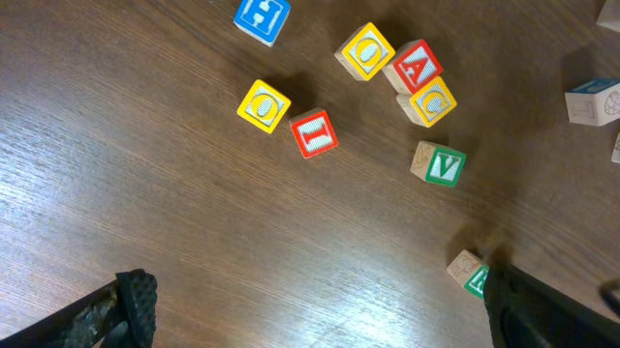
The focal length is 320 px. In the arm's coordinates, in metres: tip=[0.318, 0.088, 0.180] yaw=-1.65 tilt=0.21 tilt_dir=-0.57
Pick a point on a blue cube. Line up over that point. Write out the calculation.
Blue cube: at (262, 15)
Spot straight below the gripper: (288, 155)
Gap right in the picture ≈ -0.017 m
Gap up in the picture ≈ 0.106 m
Picture right, in the arm's axes = (cos(yaw), sin(yaw)) = (cos(-1.65), sin(-1.65)) = (-0.079, -0.997)
Picture up, in the arm's axes = (-sin(yaw), cos(yaw)) = (0.997, -0.079)
Move = gap right × picture right + gap up × picture up = -0.017 × (-0.079, -0.997) + 0.106 × (0.997, -0.079) = (0.107, 0.009) m
Goal = tip + move = (0.318, 0.088) + (0.107, 0.009) = (0.425, 0.097) m
Length of the move = √(0.107² + 0.009²) = 0.107 m
Lined up before moving (within 0.02 m)? 0.107 ≥ 0.02, so no
